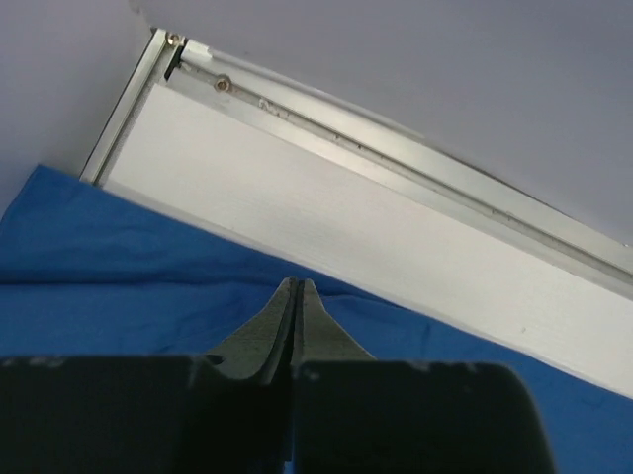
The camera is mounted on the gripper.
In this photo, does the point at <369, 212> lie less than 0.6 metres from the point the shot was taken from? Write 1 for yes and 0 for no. 1
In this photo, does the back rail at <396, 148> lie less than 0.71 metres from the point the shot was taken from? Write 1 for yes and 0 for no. 1
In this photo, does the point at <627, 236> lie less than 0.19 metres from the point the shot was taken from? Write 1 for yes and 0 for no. 0
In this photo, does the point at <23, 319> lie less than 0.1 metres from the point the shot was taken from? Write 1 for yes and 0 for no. 0
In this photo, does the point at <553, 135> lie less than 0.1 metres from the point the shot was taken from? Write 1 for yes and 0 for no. 0
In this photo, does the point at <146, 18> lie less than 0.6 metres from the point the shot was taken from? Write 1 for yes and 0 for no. 1
